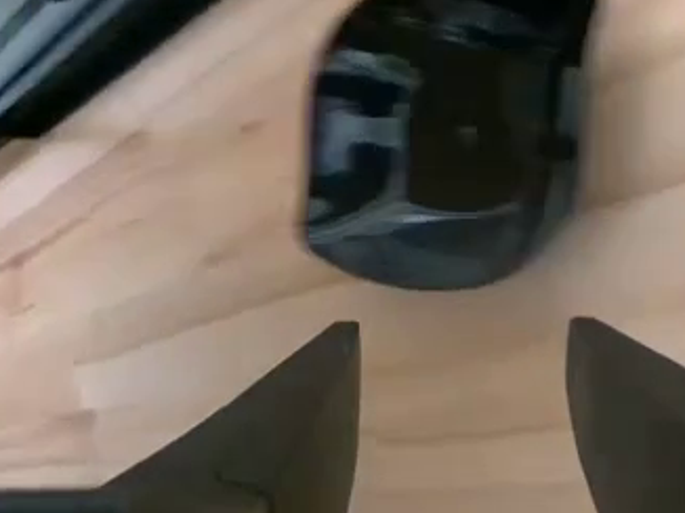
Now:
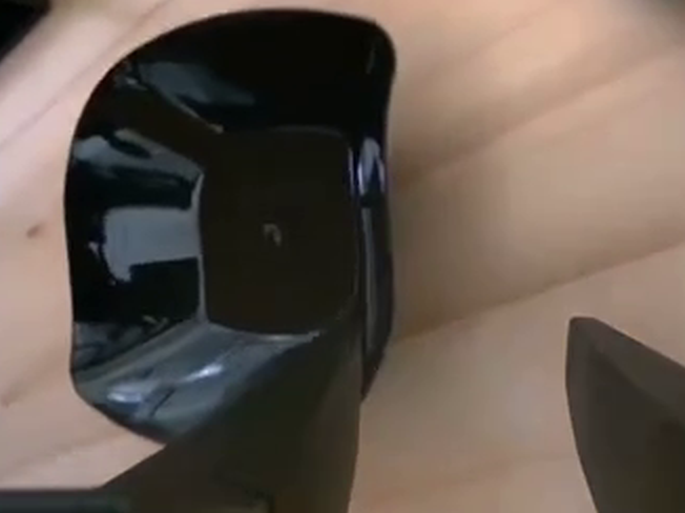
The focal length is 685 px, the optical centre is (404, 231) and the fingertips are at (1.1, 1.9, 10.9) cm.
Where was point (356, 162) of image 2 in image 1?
[552, 80]
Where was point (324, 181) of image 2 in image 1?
[520, 93]
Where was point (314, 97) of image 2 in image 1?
[532, 23]
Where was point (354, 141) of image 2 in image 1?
[553, 63]
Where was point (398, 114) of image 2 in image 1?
[589, 42]
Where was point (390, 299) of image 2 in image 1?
[572, 181]
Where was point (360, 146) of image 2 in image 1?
[558, 68]
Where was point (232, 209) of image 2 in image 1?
[436, 113]
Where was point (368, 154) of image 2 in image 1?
[564, 74]
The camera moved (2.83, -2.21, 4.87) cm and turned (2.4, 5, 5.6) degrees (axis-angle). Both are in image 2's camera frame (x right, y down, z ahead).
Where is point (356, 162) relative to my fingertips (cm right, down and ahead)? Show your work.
Same point in image 1: (552, 80)
Lens distortion: small
With the camera's turn undone = (552, 80) rotated by (-2.4, -5, -5.6) degrees = (476, 101)
Parallax in x = 476 - 356 = 120 px
Pixels from centre = 476 - 404 = 72 px
Depth = (focal length · move right - pixels from centre · move ahead) / parallax = (685 · 2.83 - 72 · 4.87) / 120 = (1938.55 - 350.64) / 120 = 1587.91 / 120 = 13.2 cm
Right of the camera = (x - centre x) · depth / focal length = (356 - 404) · 13.2 / 685 = -0.9 cm
Down from the camera = (y - centre y) · depth / focal length = (162 - 231) · 13.2 / 685 = -1.3 cm
Offset = (right, down, depth) - fingertips = (-0.9, -1.3, 13.2) - (1.1, 1.9, 10.9) = (-2.0, -3.2, 2.3) cm
If I closed now, would that point be between the fingertips? no
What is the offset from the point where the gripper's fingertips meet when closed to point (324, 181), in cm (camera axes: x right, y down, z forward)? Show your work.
Same point in image 1: (520, 93)
Lens distortion: small
With the camera's turn undone = (520, 93) rotated by (-2.4, -5, -5.6) degrees = (446, 116)
Parallax in x = 446 - 324 = 122 px
Pixels from centre = 446 - 404 = 42 px
Depth = (focal length · move right - pixels from centre · move ahead) / parallax = (685 · 2.83 - 42 · 4.87) / 122 = (1938.55 - 204.54) / 122 = 1734.01 / 122 = 14.2 cm
Right of the camera = (x - centre x) · depth / focal length = (324 - 404) · 14.2 / 685 = -1.7 cm
Down from the camera = (y - centre y) · depth / focal length = (181 - 231) · 14.2 / 685 = -1.0 cm
Offset = (right, down, depth) - fingertips = (-1.7, -1.0, 14.2) - (1.1, 1.9, 10.9) = (-2.8, -2.9, 3.3) cm
If I closed now, would that point be between the fingertips? no
